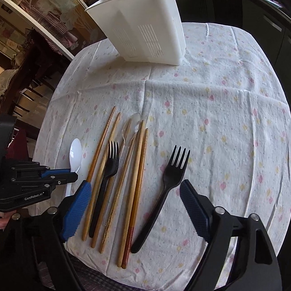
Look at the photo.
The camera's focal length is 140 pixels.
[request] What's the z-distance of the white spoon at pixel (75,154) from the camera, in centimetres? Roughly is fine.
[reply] The white spoon at pixel (75,154) sits about 23 cm away.
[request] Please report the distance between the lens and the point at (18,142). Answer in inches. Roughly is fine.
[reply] It's roughly 38 in from the lens.
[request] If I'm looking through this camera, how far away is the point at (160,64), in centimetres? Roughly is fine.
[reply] The depth is 24 cm.
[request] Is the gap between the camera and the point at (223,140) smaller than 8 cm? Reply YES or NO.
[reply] NO
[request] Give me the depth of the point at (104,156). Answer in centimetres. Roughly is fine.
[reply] It's 22 cm away.
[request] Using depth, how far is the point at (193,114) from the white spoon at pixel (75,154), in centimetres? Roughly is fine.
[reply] I'd say 21 cm.
